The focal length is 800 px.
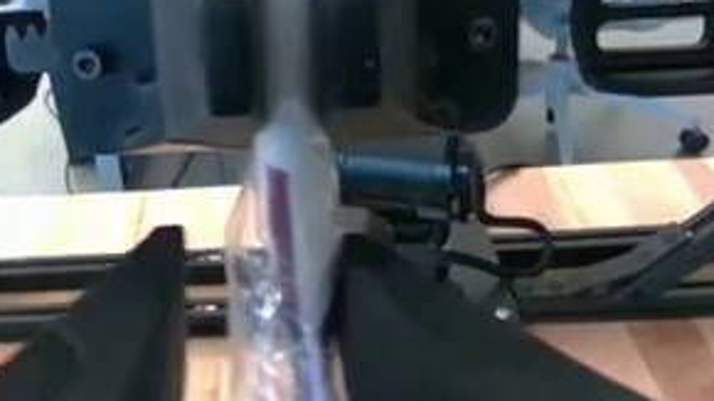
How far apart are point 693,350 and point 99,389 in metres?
0.55

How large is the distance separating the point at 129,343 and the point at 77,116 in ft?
0.23

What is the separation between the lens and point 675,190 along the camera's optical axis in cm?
68.2

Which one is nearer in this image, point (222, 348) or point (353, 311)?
point (353, 311)

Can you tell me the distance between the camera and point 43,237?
2.072 ft

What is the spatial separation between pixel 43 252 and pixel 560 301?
38.4 centimetres

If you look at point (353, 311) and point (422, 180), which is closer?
point (353, 311)

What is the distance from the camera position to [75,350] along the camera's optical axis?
0.224 feet

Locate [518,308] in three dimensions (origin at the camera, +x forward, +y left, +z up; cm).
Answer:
(56.3, -10.1, -7.0)

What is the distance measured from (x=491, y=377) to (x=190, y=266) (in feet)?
1.79

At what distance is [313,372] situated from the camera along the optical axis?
0.369 ft

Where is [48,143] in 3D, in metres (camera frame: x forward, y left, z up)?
(2.449, 0.998, 0.180)

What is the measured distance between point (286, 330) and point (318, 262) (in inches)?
0.44

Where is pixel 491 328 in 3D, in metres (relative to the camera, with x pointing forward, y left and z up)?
(0.081, -0.012, -0.012)

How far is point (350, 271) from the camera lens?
98 millimetres

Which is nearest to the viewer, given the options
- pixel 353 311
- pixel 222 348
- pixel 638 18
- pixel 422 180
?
pixel 353 311

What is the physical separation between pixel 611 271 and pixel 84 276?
0.37 metres

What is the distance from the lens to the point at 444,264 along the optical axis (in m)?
0.55

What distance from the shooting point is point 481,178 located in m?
0.52

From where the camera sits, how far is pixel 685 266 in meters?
0.55

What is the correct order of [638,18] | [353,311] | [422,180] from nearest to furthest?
[353,311]
[638,18]
[422,180]

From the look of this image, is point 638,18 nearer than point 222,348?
Yes

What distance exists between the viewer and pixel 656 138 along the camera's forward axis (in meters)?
2.32
